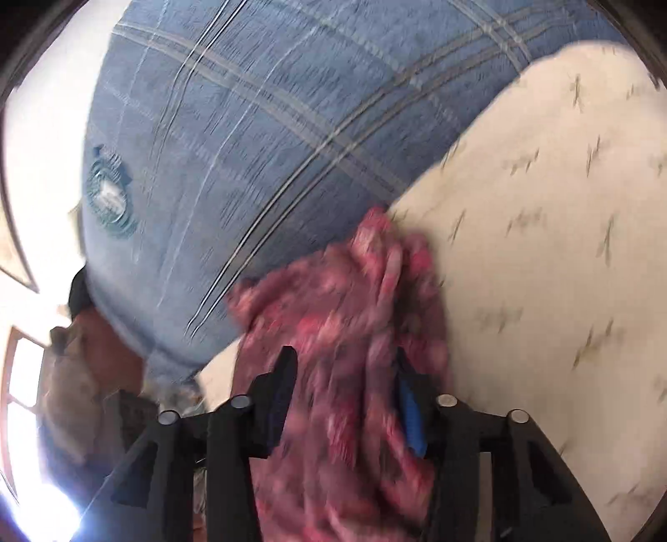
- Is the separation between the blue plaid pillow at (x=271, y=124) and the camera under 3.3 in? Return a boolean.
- False
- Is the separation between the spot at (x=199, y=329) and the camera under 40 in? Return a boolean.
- True
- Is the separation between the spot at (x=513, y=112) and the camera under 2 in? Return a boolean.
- False
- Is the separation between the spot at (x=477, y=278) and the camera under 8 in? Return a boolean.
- True
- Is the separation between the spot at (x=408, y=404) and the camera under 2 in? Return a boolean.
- False
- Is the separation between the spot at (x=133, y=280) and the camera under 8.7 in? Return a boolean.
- False
